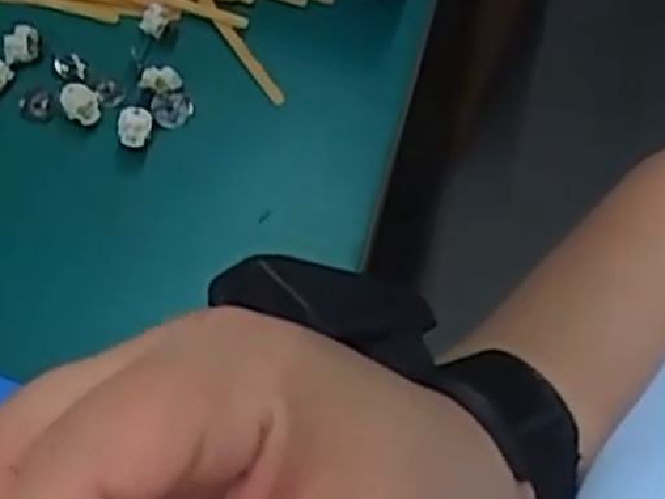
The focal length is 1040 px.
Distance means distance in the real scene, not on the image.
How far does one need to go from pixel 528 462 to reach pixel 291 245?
7.04 inches

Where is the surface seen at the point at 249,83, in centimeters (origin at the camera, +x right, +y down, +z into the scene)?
(-3.4, -6.9, 42.9)

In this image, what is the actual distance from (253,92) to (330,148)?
0.042 m

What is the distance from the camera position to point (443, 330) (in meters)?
1.456

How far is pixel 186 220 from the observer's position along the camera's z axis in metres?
0.395

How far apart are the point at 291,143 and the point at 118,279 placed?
3.44 inches

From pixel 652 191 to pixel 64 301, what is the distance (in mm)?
216

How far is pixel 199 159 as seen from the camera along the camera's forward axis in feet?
1.328

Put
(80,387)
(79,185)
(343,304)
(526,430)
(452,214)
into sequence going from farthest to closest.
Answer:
(452,214), (79,185), (343,304), (526,430), (80,387)

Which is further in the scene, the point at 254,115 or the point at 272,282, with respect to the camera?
the point at 254,115

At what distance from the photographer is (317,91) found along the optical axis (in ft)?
1.428

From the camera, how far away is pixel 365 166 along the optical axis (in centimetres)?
40.9

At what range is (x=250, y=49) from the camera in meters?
0.439

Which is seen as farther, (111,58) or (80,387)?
(111,58)

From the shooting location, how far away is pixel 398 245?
139.0 cm

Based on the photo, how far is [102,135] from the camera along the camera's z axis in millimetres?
401

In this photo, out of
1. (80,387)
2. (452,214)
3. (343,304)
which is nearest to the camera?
(80,387)

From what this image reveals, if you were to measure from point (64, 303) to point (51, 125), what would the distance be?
0.229 feet

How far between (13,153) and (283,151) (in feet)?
0.346

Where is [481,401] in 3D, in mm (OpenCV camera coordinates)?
(32, 33, 231)

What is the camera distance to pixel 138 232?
0.395m

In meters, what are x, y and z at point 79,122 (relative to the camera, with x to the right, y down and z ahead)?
(-0.098, -0.050, 0.399)
